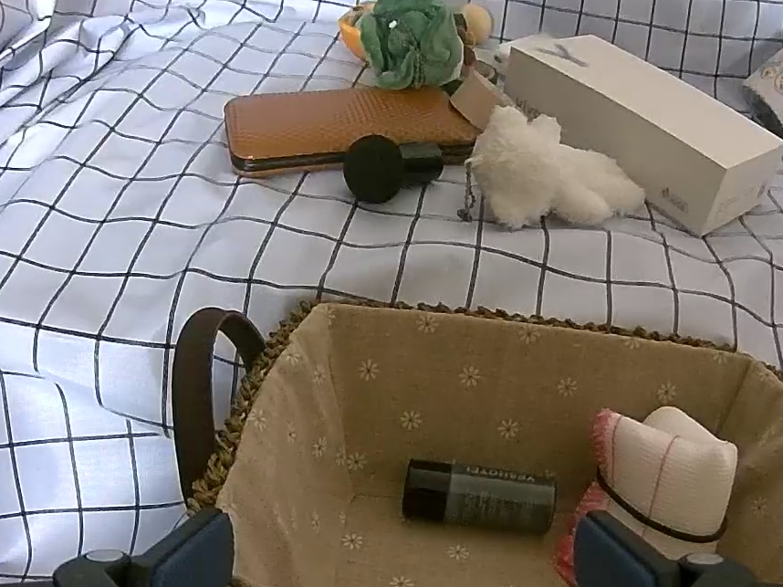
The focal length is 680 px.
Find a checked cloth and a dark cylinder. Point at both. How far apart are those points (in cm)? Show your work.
Checked cloth: pixel (80, 180), depth: about 35.0 cm
Dark cylinder: pixel (479, 495), depth: about 29.1 cm
Difference across the image: about 27.3 cm
Depth difference = 35.0 - 29.1 = 5.9 cm
Distance = sqrt(difference across the image^2 + depth difference^2) = sqrt(27.3^2 + 5.9^2) = 27.9 cm
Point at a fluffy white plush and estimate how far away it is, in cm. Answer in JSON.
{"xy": [550, 175], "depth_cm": 33.3}
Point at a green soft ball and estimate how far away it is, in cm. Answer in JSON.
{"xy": [409, 34], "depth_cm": 39.6}
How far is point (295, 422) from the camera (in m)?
0.252
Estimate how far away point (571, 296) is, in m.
0.316
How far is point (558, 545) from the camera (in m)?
0.291
